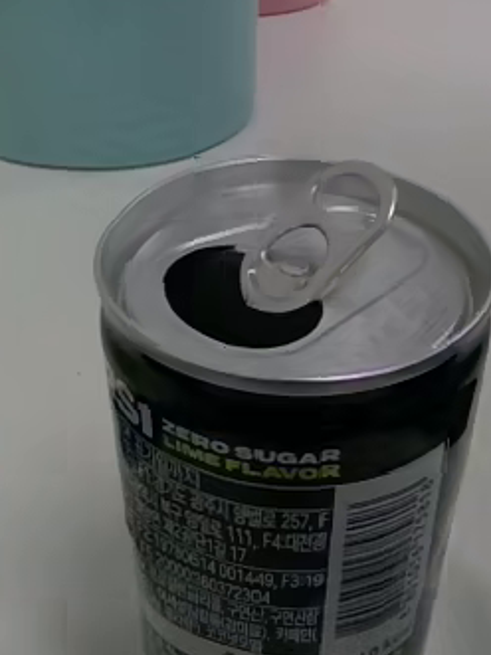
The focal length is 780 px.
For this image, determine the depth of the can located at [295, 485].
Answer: 3.7in
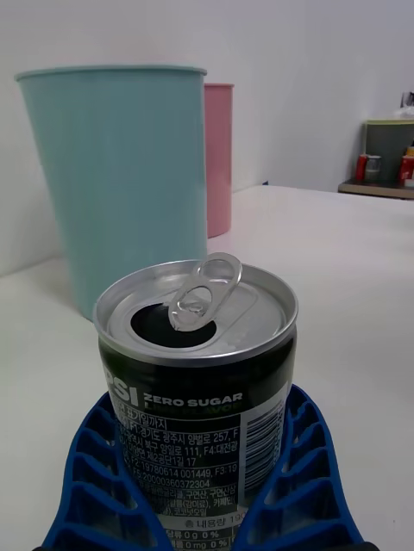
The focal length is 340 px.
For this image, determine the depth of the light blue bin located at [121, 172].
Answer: 10.5in
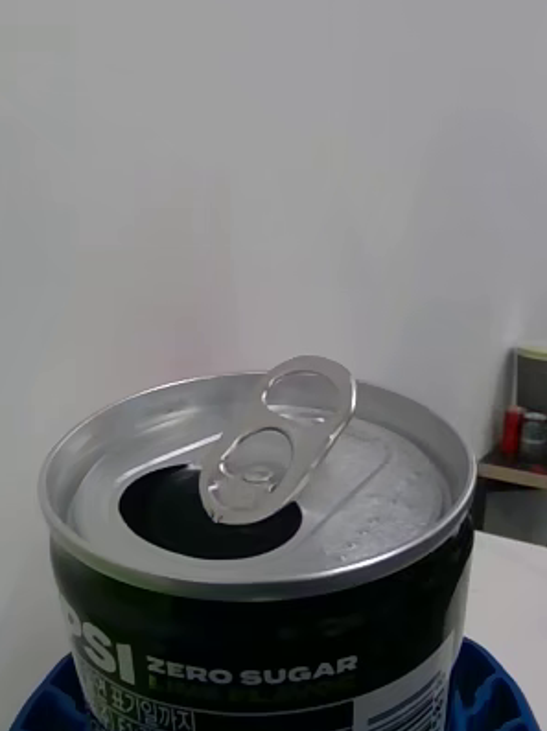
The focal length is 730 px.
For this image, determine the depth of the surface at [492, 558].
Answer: 32.8in
